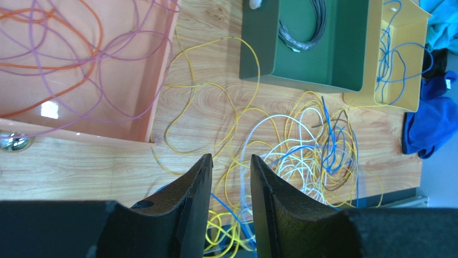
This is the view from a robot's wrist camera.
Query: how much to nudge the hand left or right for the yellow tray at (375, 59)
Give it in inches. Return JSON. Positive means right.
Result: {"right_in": 9.4}
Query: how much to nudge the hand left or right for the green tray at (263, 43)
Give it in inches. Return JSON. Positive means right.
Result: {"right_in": 1.4}
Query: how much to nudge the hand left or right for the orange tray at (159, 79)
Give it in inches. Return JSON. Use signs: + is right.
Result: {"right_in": -2.8}
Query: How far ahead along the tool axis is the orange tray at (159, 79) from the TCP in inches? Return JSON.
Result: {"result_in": 4.0}
